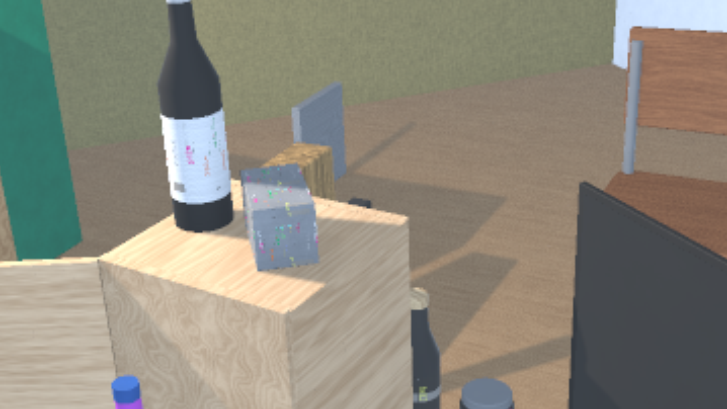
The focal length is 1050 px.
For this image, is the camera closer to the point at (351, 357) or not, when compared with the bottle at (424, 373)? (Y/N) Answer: Y
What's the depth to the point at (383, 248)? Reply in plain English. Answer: I'd estimate 1.27m.
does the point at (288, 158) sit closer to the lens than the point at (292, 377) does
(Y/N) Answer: N
